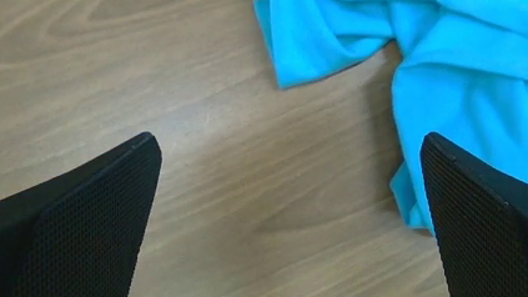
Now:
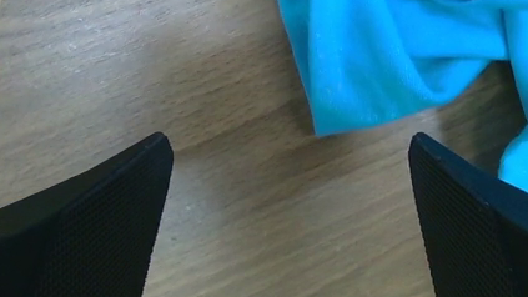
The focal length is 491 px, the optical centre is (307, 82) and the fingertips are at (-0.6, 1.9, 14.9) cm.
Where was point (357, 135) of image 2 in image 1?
[307, 91]
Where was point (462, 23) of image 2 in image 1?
[364, 15]
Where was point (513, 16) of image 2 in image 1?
[391, 8]
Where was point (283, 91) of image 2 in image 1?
[259, 63]
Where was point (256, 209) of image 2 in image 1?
[242, 144]
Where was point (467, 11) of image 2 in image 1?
[365, 7]
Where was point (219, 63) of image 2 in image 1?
[219, 46]
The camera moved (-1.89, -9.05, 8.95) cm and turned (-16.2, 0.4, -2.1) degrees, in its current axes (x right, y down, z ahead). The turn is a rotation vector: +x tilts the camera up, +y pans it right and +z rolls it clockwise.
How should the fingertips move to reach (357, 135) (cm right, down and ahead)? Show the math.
In image 1: (307, 91)
Lens distortion: small
Corrected for the turn = (307, 91) rotated by (16.2, -0.4, 2.1) degrees = (306, -51)
Shift in y = -51 - 135 = -186 px
Pixels from centre = -51 - 82 = -133 px
Depth = (focal length × move down - pixels from centre × move ahead) / shift = (491 × (-9.05) - (-133) × 8.95) / (-186) = (-4443.55 - (-1190.35)) / (-186) = -3253.2 / (-186) = 17.5 cm
Right of the camera = (x - centre x) × depth / focal length = (357 - 307) × 17.5 / 491 = 1.8 cm
Down from the camera = (y - centre y) × depth / focal length = (135 - 82) × 17.5 / 491 = 1.9 cm
Offset = (right, down, depth) - fingertips = (1.8, 1.9, 17.5) - (-0.6, 1.9, 14.9) = (2.4, 0.0, 2.6) cm
Would closing now pinch that exact spot? no
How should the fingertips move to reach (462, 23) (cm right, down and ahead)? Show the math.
In image 1: (364, 15)
Lens distortion: small
Corrected for the turn = (364, 15) rotated by (16.2, -0.4, 2.1) degrees = (370, -134)
Shift in y = -134 - 23 = -157 px
Pixels from centre = -134 - 82 = -216 px
Depth = (focal length × move down - pixels from centre × move ahead) / shift = (491 × (-9.05) - (-216) × 8.95) / (-157) = (-4443.55 - (-1933.2)) / (-157) = -2510.35 / (-157) = 16.0 cm
Right of the camera = (x - centre x) × depth / focal length = (462 - 307) × 16.0 / 491 = 5.1 cm
Down from the camera = (y - centre y) × depth / focal length = (23 - 82) × 16.0 / 491 = -1.9 cm
Offset = (right, down, depth) - fingertips = (5.1, -1.9, 16.0) - (-0.6, 1.9, 14.9) = (5.7, -3.8, 1.1) cm
Would closing now pinch that exact spot? no
